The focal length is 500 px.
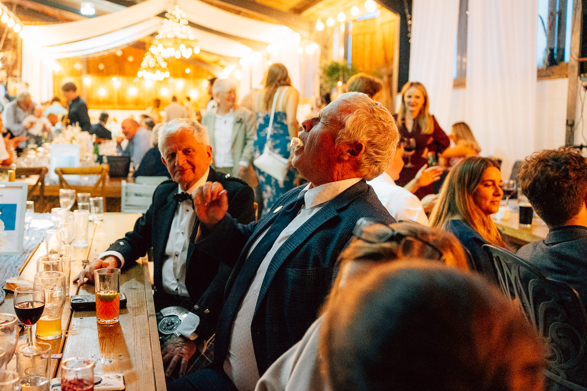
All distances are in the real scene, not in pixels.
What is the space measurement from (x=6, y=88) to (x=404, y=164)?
34.3ft

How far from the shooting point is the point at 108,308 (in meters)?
1.47

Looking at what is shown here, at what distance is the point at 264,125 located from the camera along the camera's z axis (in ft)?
15.0

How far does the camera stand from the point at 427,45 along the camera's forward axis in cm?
659

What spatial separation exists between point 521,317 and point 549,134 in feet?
18.8

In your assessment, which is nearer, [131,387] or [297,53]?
[131,387]

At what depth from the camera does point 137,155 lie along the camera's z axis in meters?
6.74

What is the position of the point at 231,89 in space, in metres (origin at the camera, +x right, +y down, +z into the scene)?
(-0.57, -0.98, 4.61)

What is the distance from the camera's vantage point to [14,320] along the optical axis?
1.07m

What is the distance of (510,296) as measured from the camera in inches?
67.3

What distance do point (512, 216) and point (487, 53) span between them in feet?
10.6

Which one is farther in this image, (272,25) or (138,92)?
(138,92)

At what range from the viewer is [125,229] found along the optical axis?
2900mm

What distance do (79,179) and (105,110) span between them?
15.7 meters

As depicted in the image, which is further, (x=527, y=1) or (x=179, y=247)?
(x=527, y=1)

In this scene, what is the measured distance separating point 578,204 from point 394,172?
1.05 m

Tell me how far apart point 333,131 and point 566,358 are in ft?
3.28

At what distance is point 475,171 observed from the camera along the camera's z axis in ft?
7.47

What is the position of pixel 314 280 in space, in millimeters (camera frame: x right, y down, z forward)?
(60, 242, 1402)

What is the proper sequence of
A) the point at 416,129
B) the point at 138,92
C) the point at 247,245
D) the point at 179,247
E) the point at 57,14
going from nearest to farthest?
the point at 247,245 < the point at 179,247 < the point at 416,129 < the point at 57,14 < the point at 138,92

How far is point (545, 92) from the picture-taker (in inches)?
219

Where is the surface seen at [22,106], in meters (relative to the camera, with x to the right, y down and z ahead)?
(-3.80, -1.26, 6.96)

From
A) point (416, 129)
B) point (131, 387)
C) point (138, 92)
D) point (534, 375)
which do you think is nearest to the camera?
point (534, 375)
